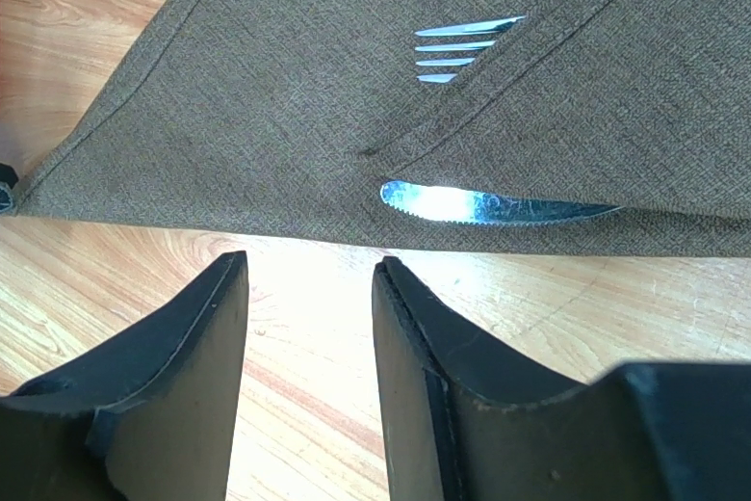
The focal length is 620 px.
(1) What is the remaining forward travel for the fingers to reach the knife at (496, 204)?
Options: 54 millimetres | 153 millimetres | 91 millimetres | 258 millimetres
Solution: 54 millimetres
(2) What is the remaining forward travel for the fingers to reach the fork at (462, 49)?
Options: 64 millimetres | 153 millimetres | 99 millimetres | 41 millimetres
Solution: 99 millimetres
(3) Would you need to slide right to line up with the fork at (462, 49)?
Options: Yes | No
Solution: Yes
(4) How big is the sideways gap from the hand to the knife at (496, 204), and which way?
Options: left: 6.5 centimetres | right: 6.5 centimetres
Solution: right: 6.5 centimetres
